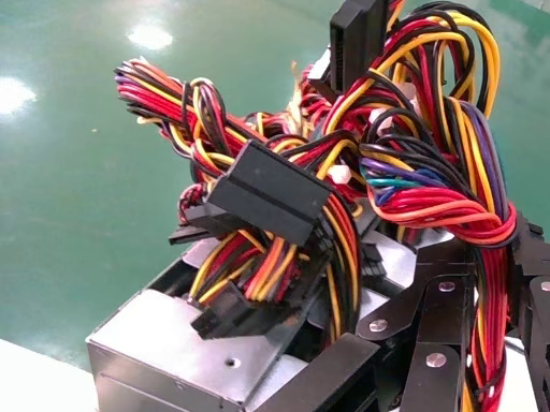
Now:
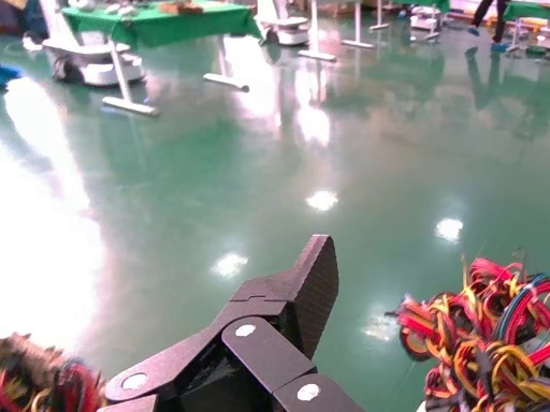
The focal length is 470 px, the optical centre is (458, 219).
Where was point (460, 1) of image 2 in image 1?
out of view
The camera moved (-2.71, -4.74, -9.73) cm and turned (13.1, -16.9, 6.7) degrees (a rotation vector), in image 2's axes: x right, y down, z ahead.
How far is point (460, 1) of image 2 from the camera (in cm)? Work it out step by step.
Match in image 1: out of view, so can't triangulate
Estimated depth: about 567.8 cm
